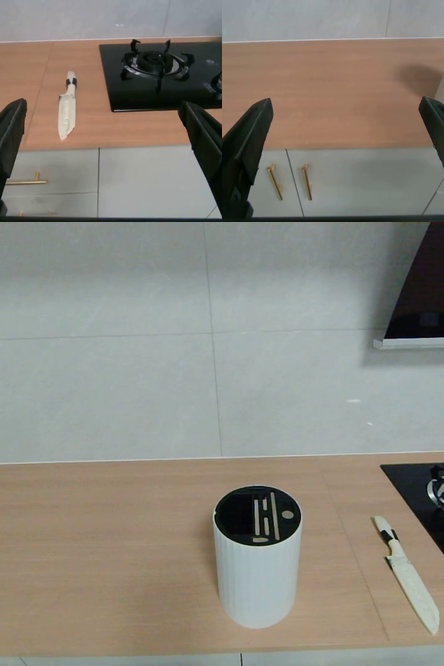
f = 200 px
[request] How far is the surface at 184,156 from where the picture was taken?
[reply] around 50.7 cm
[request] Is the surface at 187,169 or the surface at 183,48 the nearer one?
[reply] the surface at 187,169
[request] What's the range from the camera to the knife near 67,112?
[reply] around 47.2 cm
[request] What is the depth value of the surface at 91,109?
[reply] around 50.1 cm
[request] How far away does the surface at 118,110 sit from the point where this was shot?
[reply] around 50.2 cm
